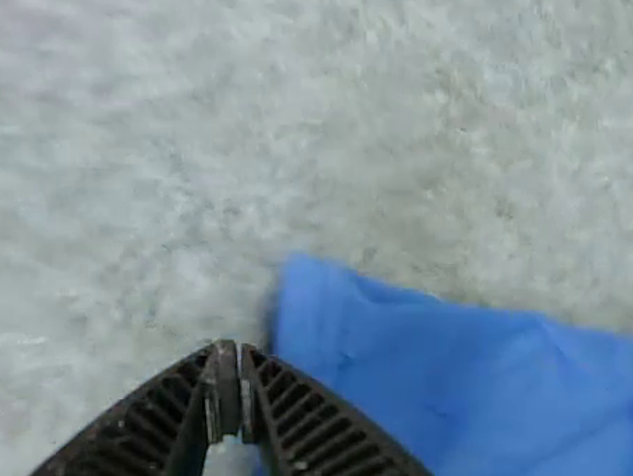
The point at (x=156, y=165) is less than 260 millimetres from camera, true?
Yep
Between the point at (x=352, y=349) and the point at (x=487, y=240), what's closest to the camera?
The point at (x=352, y=349)
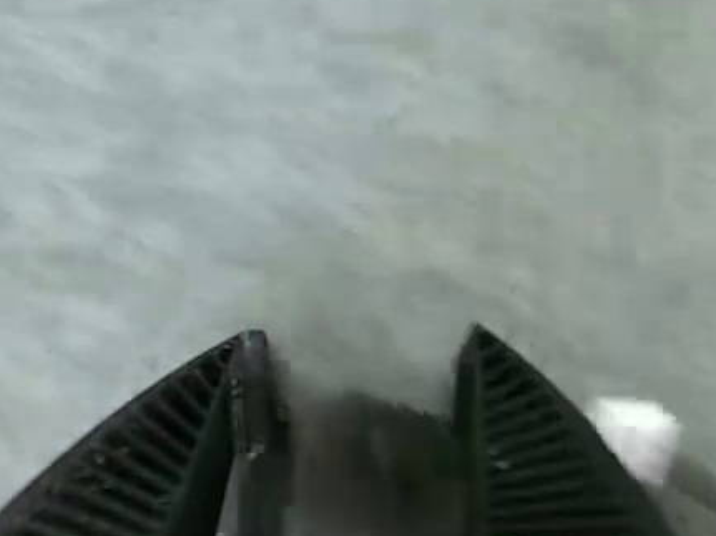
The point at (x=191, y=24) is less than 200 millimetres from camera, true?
Yep
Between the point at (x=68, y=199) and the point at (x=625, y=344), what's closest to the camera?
The point at (x=68, y=199)
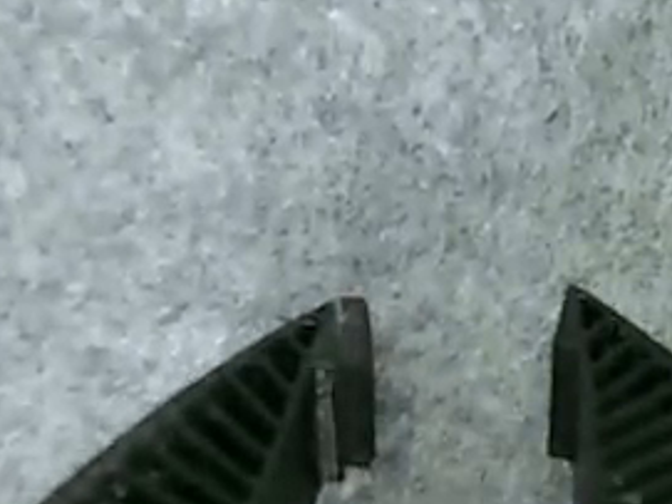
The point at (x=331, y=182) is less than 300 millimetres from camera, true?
Yep
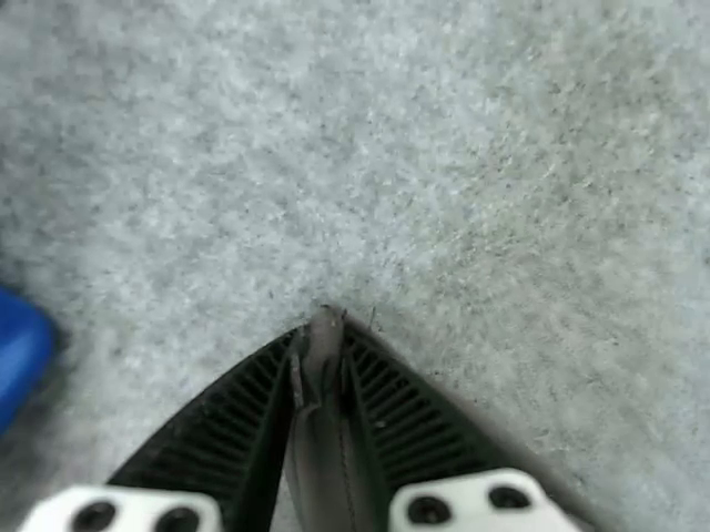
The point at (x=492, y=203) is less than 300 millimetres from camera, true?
Yep
